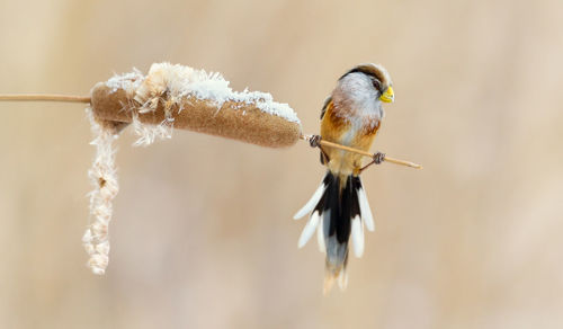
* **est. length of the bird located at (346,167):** 7 in.
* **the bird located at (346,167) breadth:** 2 in.
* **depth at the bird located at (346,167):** 27 in.
